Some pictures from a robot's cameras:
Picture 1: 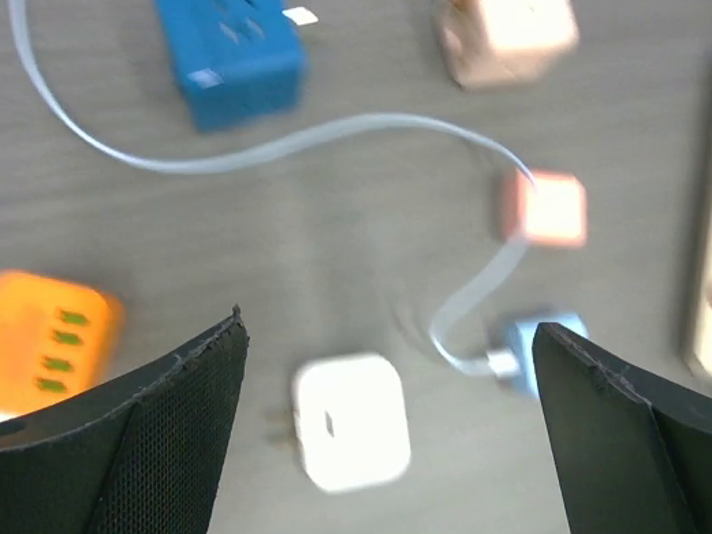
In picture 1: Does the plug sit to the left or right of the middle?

Left.

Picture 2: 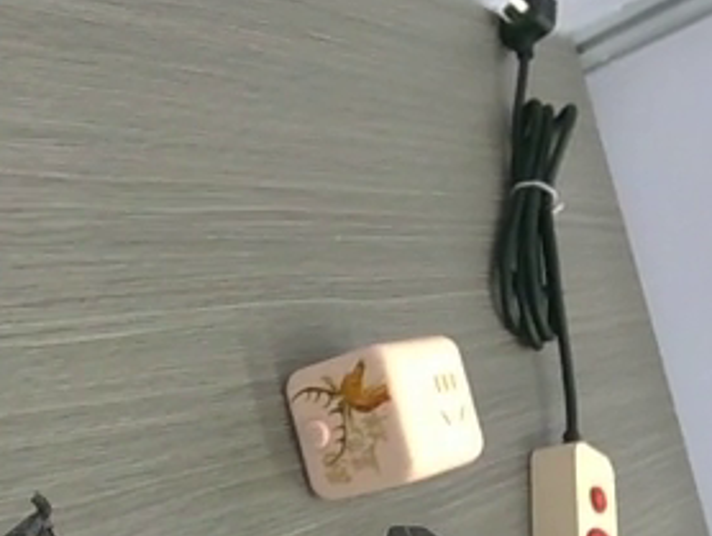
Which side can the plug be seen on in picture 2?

Right.

